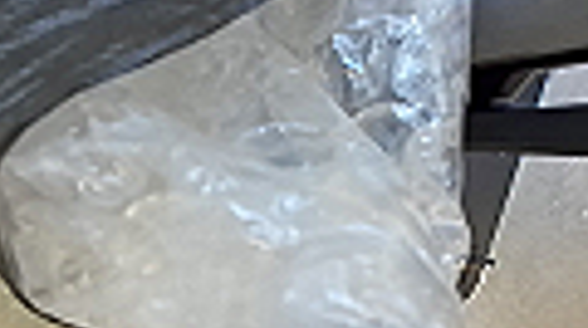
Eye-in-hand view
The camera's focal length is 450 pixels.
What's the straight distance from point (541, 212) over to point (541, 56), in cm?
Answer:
94.4 cm
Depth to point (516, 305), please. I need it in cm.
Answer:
100.7 cm
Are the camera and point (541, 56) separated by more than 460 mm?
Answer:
no
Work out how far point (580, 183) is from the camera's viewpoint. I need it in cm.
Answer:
106.6 cm
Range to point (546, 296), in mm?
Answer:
1037 mm
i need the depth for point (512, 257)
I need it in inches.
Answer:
39.2 in
